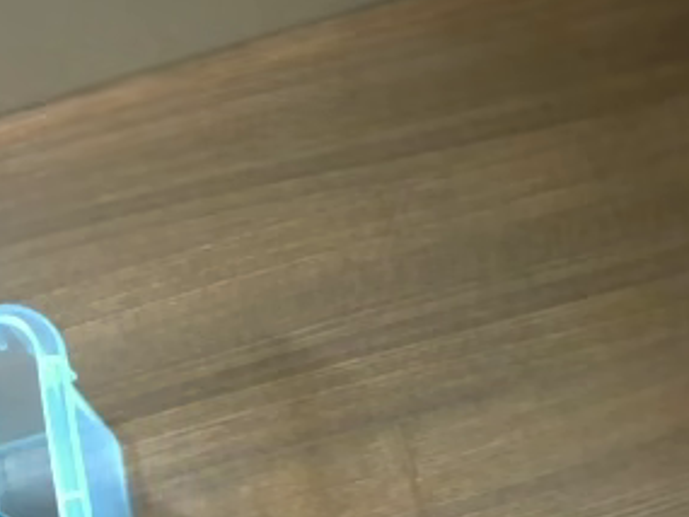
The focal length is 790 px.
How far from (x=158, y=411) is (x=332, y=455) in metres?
0.102

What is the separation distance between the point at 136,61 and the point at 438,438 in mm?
318

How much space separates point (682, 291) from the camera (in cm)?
45.8

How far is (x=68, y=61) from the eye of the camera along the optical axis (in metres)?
0.516

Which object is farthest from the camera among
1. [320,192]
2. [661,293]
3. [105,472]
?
[320,192]

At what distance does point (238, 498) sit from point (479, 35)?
1.130ft

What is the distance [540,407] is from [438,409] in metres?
0.057

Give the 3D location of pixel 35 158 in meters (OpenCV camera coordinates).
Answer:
(-0.202, -0.065, 0.518)

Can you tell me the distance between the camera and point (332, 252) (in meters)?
0.480

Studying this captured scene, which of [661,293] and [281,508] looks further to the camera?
[661,293]

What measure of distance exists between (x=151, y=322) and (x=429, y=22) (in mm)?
279

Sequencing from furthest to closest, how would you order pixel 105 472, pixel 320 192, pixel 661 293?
pixel 320 192
pixel 661 293
pixel 105 472

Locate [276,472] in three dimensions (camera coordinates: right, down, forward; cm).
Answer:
(-3.7, 11.7, 42.5)

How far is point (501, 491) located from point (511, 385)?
0.060m

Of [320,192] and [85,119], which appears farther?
[85,119]

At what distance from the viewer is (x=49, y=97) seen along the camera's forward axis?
536 mm

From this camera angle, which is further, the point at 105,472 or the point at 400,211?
the point at 400,211

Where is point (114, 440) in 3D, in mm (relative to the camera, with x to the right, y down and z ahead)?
(-127, 102, 431)

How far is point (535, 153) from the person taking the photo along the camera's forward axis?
503 mm

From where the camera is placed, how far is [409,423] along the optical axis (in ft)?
1.419

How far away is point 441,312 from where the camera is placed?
460 mm

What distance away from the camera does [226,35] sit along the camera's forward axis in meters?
0.540

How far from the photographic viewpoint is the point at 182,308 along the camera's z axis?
46.9 centimetres
